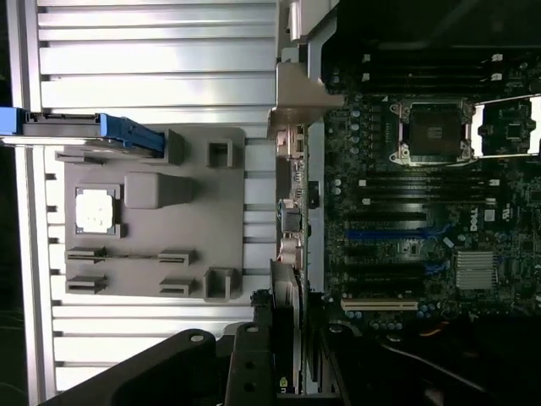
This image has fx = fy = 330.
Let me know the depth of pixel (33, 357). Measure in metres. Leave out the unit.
0.423
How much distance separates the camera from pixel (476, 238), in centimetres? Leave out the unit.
38.5
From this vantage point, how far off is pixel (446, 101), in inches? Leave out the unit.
14.7
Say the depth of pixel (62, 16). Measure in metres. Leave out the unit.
0.400
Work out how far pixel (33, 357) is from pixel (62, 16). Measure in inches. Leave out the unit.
16.9
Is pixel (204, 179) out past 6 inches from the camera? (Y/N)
Y
